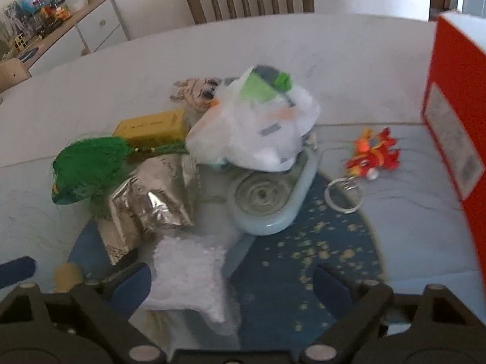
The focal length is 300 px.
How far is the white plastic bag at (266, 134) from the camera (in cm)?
19.5
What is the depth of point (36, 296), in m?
0.07
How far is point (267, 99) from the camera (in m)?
0.19
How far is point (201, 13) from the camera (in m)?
0.92
